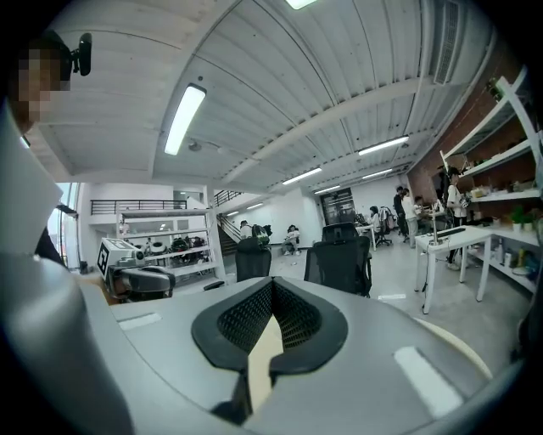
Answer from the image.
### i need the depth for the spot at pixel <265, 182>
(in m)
Depth: 4.540 m.

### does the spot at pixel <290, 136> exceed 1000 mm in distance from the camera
yes

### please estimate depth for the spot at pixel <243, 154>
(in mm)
It's roughly 2576 mm from the lens.

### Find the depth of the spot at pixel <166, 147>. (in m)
Its depth is about 1.366 m.

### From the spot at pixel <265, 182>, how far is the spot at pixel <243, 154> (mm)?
About 1999 mm apart.

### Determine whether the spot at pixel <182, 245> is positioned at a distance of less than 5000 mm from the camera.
yes

